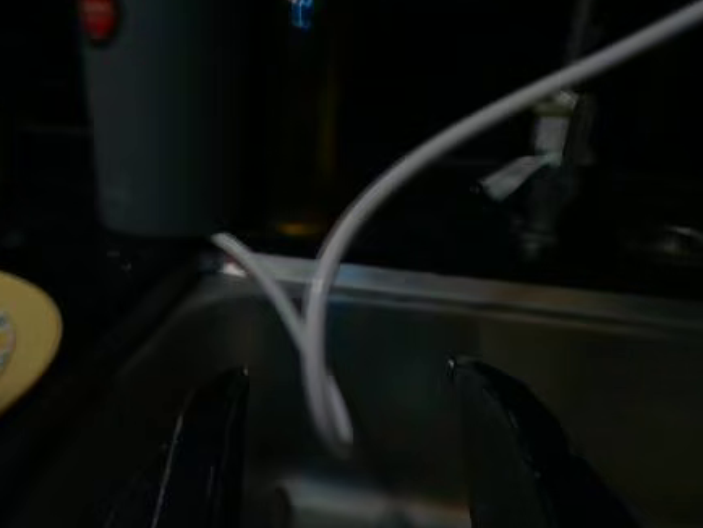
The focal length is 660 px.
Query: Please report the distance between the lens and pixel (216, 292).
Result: 49.4 cm
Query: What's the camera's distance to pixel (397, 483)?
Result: 55.6 cm
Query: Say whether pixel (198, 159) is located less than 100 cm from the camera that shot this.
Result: yep
